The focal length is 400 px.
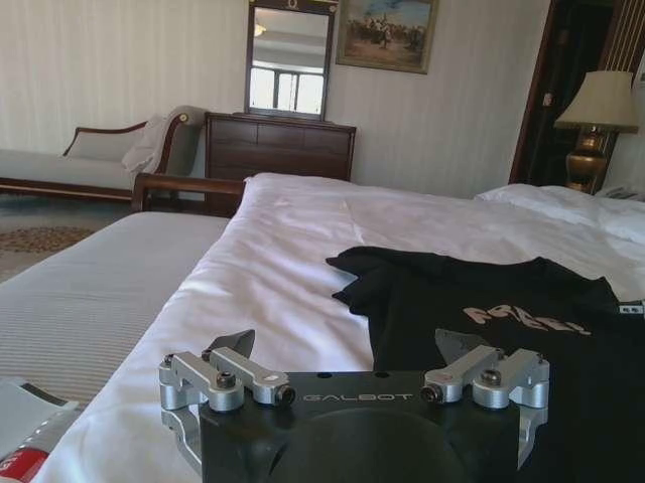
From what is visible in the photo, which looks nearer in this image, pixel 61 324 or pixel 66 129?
pixel 61 324

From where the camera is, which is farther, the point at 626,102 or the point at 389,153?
the point at 389,153

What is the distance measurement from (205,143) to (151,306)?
9.131 ft

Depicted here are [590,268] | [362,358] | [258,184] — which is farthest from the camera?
[258,184]

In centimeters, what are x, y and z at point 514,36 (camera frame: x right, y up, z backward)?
(162.5, 181.1, -338.4)

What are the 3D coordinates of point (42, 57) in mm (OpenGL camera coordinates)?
(-2322, 1559, -3233)

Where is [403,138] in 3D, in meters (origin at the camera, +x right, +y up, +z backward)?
(0.707, 0.982, -3.578)

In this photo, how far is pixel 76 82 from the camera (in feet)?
10.82

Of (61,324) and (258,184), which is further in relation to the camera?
(258,184)

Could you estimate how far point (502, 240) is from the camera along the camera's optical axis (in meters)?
0.96

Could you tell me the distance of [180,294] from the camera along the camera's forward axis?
0.54 metres

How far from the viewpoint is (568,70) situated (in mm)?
3296

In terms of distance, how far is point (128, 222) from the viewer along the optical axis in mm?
1404

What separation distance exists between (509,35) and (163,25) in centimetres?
290.2

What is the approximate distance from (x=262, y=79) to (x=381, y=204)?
8.423 feet

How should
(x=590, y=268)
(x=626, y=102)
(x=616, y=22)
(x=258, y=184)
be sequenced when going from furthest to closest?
(x=616, y=22)
(x=626, y=102)
(x=258, y=184)
(x=590, y=268)

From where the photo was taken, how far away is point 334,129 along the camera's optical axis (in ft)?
10.04

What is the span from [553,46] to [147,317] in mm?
3828

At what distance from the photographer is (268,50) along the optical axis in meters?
3.27

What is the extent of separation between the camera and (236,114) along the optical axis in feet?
10.25

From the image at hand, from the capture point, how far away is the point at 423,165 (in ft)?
11.99

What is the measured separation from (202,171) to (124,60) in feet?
3.57

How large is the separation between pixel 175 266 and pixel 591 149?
249.8 centimetres
